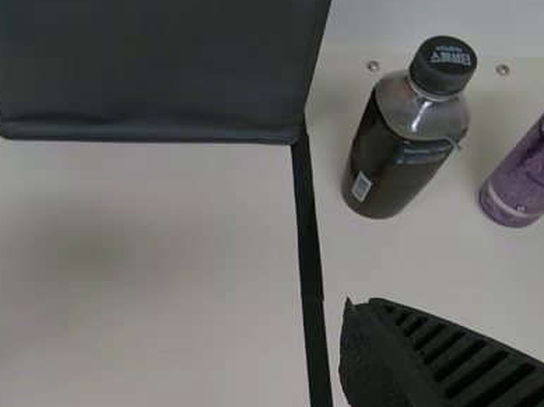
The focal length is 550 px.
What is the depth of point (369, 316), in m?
0.104
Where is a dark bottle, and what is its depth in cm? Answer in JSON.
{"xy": [417, 116], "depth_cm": 39.3}
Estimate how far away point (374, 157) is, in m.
0.437
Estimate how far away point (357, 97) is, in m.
0.574
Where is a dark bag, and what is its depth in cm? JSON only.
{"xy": [94, 42], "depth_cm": 44.6}
